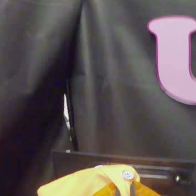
- distance camera to the spot at <106, 8>: 541 millimeters
- range the spot at <17, 110> to the spot at <84, 47>: 281 millimeters
- camera range to the spot at <33, 111>: 419 millimeters
- camera-to-spot at <11, 3> distance: 324 millimeters
